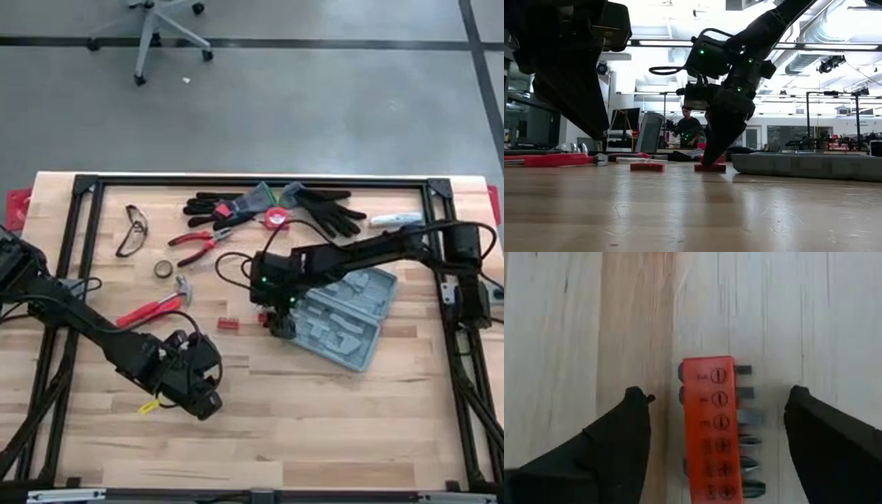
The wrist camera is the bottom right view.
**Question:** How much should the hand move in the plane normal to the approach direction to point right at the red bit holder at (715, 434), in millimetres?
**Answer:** Go 3mm left and 4mm down.

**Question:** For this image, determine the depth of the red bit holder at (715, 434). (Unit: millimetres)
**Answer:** Somewhere near 100mm.

